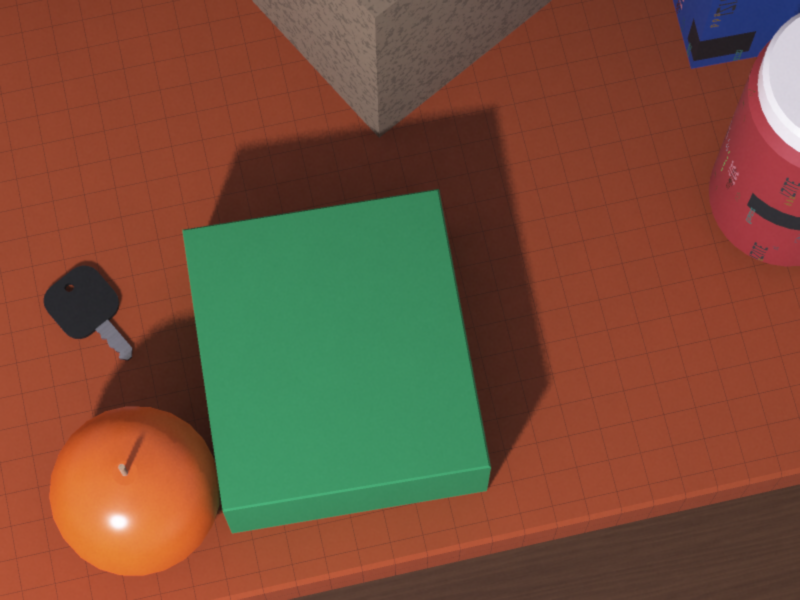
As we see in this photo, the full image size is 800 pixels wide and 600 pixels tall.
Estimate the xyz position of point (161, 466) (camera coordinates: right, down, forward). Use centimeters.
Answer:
(-9.2, 6.4, 78.1)

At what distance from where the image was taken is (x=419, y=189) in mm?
880

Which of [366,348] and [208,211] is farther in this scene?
[208,211]

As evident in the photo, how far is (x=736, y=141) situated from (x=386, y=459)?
188 mm

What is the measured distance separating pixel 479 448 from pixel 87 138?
23.1 cm

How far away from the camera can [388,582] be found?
1602 mm

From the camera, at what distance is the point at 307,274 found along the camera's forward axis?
821 millimetres

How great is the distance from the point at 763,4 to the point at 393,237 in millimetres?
184

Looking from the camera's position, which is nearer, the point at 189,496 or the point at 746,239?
the point at 189,496

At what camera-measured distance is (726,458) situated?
2.767 feet

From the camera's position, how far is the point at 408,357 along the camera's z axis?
810 millimetres

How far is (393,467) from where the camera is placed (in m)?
0.797

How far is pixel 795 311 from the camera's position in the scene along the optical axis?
86.3cm

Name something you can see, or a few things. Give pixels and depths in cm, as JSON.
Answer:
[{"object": "box", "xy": [335, 361], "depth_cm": 81.0}]

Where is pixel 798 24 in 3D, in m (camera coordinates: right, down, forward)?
(0.150, -0.104, 0.760)

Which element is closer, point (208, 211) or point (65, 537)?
point (65, 537)

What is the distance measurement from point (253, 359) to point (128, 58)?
17.1 centimetres

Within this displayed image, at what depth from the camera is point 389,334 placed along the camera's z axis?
2.669ft
